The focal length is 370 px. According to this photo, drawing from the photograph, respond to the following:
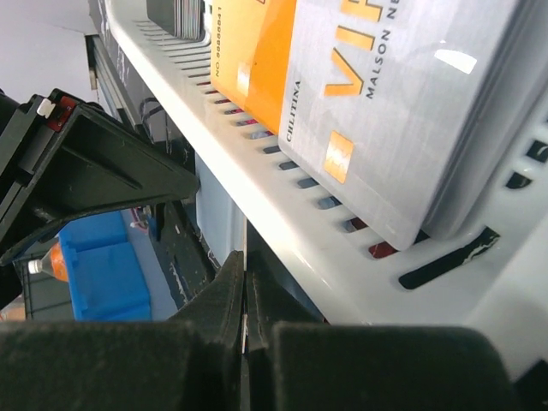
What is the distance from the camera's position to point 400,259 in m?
0.084

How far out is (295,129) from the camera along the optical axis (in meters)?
0.106

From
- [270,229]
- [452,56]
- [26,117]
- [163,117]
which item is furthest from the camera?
[163,117]

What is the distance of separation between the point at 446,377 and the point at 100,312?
0.602 metres

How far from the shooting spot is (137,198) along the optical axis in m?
0.225

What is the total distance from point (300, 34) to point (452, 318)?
0.243 ft

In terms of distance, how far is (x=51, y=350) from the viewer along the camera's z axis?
0.030m

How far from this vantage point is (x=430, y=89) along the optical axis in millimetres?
68

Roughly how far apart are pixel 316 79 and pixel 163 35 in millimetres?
147

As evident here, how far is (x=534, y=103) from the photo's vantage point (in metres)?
0.071

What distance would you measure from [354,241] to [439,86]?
1.46 inches

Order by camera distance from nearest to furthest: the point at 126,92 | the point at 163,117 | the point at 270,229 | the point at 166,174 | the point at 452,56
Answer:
the point at 452,56 → the point at 270,229 → the point at 166,174 → the point at 163,117 → the point at 126,92

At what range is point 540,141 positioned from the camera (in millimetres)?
76

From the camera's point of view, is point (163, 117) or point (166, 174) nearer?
point (166, 174)

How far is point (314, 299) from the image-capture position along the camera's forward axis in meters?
0.081

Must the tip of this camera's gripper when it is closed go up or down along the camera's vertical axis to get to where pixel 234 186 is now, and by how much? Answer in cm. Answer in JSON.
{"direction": "up", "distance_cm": 2.6}

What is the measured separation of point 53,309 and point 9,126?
2474 mm

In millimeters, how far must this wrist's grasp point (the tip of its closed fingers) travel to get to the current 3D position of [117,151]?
117

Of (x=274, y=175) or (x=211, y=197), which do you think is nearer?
(x=274, y=175)

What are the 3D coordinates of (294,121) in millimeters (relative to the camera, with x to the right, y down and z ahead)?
(6, -24, 106)

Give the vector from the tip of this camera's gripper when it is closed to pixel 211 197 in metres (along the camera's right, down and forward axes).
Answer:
(-0.027, -0.025, 0.075)

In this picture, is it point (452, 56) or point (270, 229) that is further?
point (270, 229)

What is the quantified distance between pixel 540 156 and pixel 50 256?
0.996 meters

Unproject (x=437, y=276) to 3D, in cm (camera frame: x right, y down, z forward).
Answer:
(3.5, 1.5, 8.2)

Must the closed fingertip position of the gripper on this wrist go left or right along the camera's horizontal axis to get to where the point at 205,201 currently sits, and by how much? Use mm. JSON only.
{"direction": "left", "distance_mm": 33}

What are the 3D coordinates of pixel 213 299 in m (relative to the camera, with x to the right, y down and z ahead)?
(-0.015, 0.023, 0.091)

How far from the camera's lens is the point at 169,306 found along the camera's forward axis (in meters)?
0.469
